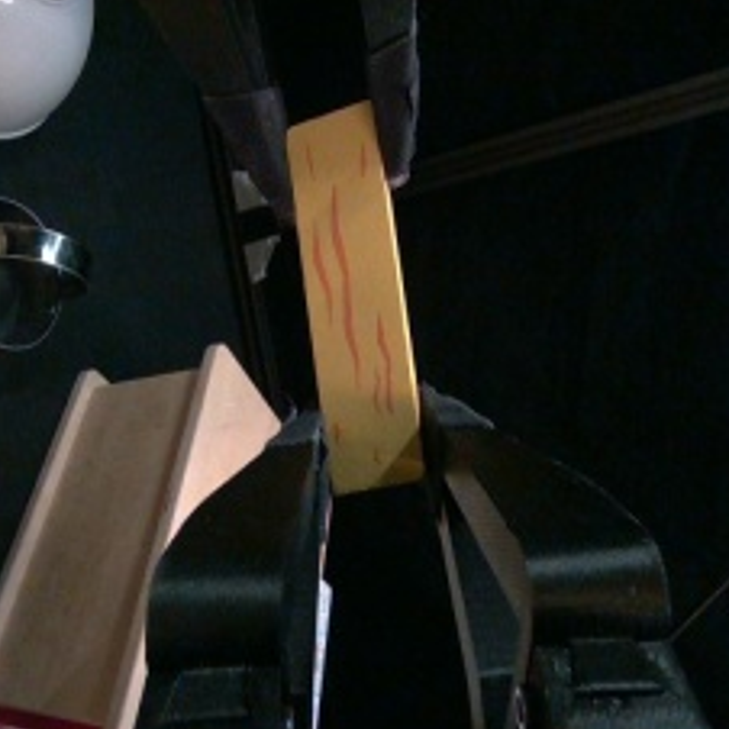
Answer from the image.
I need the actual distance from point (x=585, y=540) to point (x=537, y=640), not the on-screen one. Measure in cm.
1.3 cm.
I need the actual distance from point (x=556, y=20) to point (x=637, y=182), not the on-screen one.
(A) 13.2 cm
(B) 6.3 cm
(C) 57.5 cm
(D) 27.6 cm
A
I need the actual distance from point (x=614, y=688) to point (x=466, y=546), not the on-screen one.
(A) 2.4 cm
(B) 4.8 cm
B
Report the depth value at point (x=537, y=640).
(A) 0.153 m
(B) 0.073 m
B
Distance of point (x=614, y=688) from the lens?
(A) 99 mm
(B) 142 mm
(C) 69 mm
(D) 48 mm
C
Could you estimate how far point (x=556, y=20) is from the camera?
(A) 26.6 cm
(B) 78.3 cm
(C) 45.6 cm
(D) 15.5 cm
C
